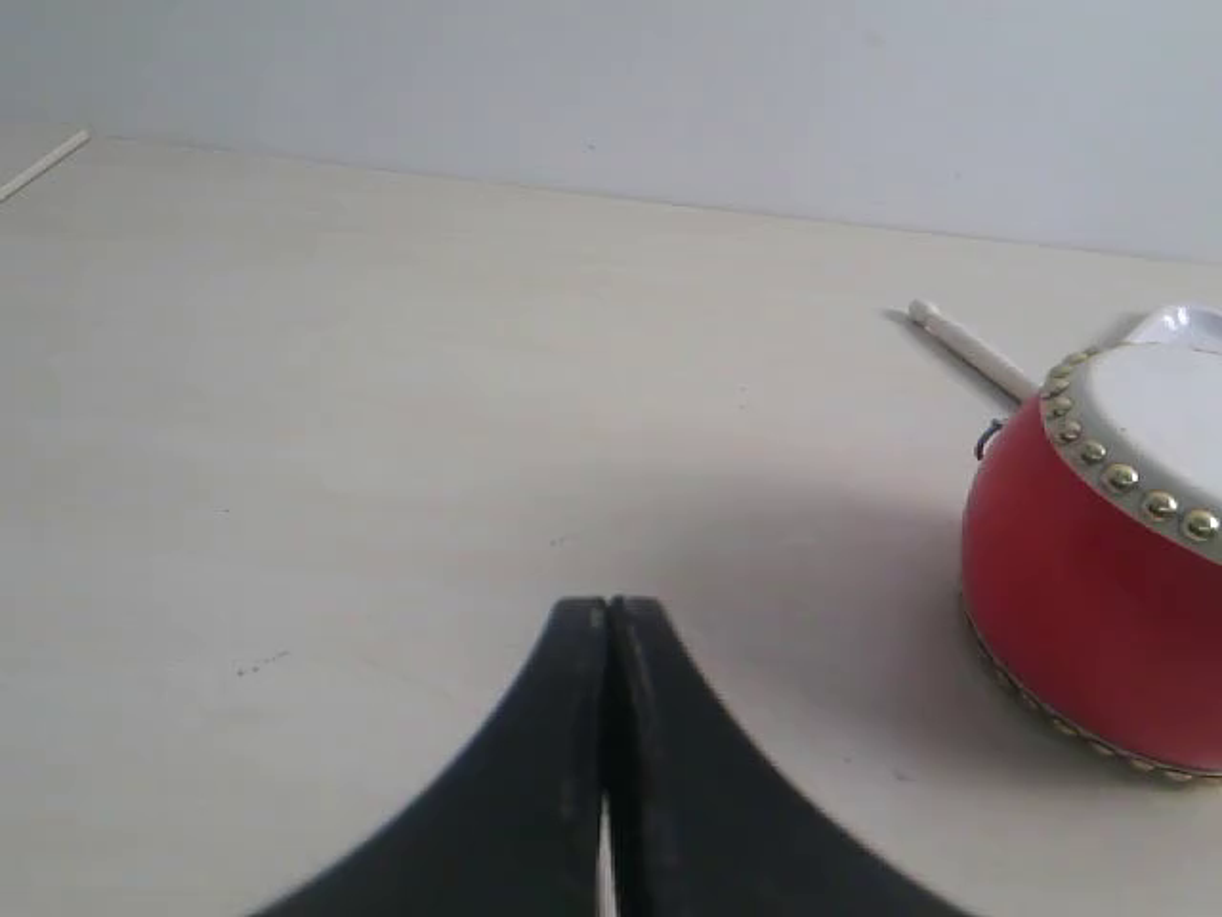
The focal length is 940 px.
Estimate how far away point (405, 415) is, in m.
0.437
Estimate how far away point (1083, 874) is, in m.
0.286
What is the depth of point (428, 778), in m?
0.289
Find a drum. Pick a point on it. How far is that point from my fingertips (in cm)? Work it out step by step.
Where the fingertips would meet: at (619, 666), depth ≈ 12.0 cm
Drum: at (1093, 543), depth ≈ 28.8 cm
Ahead = object depth - fingertip depth = 28.8 - 12.0 = 16.8 cm
Right of the fingertips ≈ 14.6 cm
Down from the fingertips ≈ 0.7 cm
Straight-line distance = √(ahead² + right² + down²) = √(16.8² + 14.6² + 0.7²) = 22.3 cm
